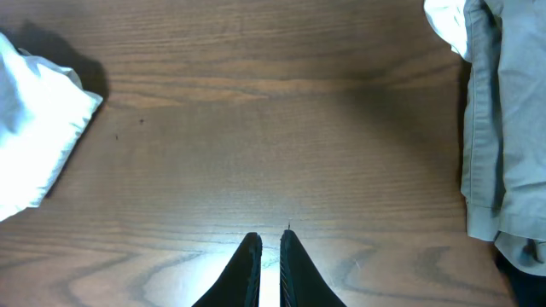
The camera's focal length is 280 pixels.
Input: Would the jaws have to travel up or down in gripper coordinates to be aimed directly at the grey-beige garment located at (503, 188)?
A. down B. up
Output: A.
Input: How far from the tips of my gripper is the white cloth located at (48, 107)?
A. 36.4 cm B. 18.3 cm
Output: A.
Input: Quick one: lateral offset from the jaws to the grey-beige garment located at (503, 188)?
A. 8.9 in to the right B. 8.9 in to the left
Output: A.
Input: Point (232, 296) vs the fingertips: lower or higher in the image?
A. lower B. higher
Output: A.
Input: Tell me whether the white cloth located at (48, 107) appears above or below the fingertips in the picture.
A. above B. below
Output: A.
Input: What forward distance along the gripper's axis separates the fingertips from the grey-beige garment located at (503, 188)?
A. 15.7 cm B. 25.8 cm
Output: A.
